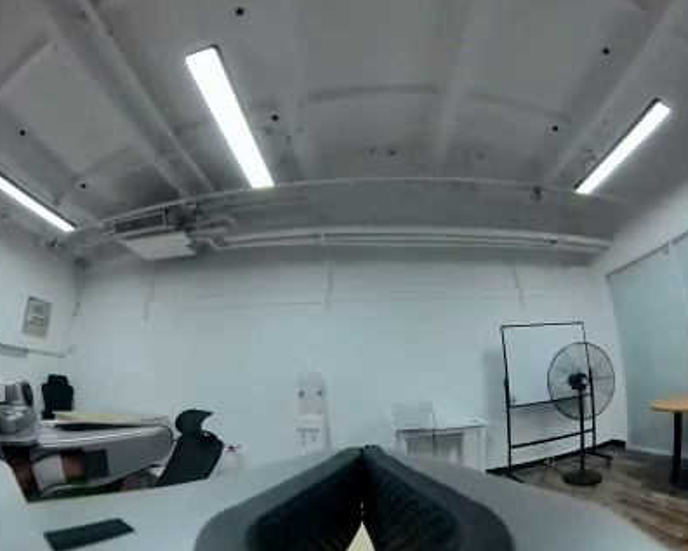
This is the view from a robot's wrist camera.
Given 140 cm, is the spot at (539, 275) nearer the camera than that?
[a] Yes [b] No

b

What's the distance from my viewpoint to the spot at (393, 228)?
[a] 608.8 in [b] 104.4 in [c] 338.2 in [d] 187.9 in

b

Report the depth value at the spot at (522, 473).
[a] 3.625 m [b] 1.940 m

b

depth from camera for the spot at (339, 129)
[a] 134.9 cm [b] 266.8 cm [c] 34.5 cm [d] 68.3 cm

b

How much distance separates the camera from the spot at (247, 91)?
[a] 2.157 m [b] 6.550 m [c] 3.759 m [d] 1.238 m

a

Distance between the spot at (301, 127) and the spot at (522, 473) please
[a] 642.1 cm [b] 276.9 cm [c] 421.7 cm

c

